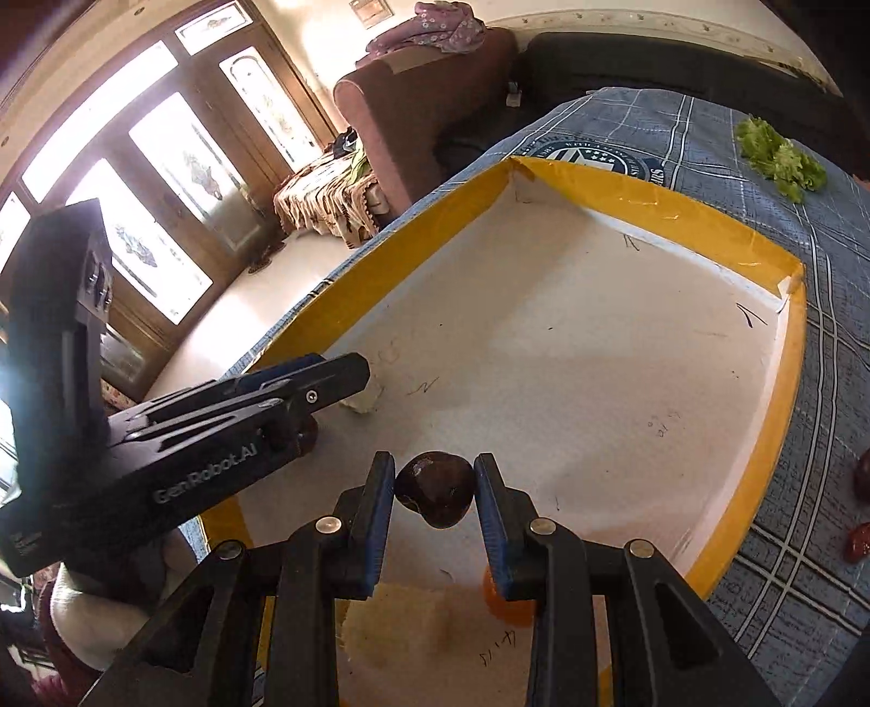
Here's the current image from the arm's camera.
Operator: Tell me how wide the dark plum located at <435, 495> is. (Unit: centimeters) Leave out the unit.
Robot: 2.6
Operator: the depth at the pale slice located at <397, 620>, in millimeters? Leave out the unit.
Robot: 95
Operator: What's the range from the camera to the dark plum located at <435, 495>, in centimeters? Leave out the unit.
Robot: 10.5
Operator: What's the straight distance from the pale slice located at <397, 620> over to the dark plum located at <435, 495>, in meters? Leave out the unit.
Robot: 0.050
